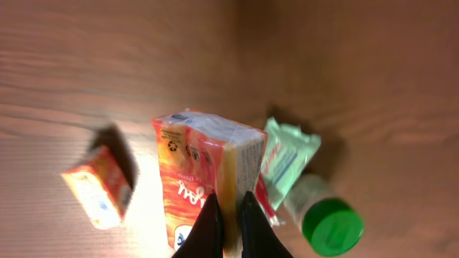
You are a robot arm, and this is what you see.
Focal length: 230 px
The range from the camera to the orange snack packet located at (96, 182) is 229 mm.
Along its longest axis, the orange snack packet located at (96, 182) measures 75 mm.
